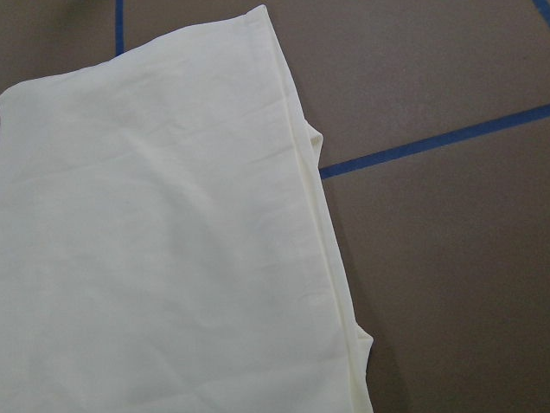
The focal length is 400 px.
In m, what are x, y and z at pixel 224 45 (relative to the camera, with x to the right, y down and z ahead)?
(-0.052, -0.165, 0.409)

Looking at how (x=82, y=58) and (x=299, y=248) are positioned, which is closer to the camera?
(x=299, y=248)

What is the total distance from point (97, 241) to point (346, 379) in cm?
23.5

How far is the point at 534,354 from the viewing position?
9.61 inches

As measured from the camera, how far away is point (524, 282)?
260mm

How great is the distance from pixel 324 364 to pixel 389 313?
0.056 m

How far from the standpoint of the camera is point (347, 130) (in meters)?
0.337

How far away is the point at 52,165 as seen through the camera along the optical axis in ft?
1.317

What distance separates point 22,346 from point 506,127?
0.420 meters

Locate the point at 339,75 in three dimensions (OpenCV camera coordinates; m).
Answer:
(0.058, -0.118, 0.361)

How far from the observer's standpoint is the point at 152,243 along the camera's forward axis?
33.5 cm

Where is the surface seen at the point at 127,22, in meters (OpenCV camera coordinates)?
(-0.171, -0.214, 0.464)

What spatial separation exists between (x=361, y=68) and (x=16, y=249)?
0.356 meters

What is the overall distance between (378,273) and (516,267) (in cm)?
8.9

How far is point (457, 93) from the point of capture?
324 mm

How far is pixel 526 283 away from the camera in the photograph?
0.853 feet

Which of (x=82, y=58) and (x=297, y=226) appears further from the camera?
(x=82, y=58)

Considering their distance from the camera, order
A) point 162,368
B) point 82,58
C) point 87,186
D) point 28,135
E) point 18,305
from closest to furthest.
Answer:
point 162,368, point 18,305, point 87,186, point 28,135, point 82,58

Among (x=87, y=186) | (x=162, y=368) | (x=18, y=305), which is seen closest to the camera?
(x=162, y=368)

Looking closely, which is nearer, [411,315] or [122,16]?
[411,315]

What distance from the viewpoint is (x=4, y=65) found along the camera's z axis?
490 millimetres

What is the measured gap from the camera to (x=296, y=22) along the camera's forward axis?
39.8cm

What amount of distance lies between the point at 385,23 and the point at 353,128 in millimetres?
116
